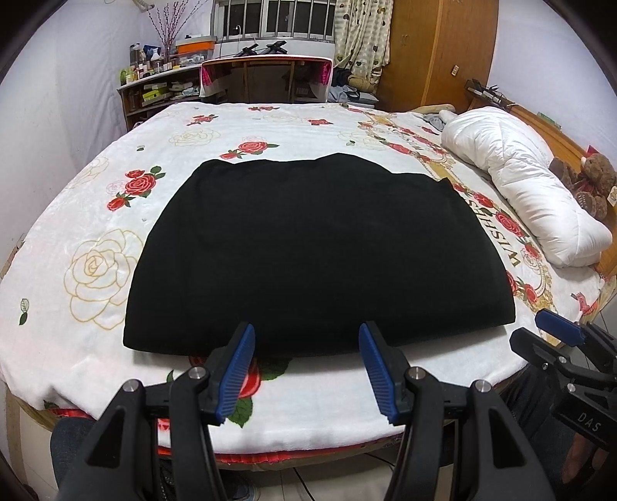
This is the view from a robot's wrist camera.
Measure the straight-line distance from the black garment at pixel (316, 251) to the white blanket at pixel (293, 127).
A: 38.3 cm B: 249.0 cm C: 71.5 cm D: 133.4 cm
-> C
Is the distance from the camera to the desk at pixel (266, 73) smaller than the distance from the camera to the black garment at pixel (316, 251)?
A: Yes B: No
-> B
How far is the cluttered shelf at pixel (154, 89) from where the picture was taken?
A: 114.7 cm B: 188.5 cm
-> A
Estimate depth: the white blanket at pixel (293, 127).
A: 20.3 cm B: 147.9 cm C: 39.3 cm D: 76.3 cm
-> D
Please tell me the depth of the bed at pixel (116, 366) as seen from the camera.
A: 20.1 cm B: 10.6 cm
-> A
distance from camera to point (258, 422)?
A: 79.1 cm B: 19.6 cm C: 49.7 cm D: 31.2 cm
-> B
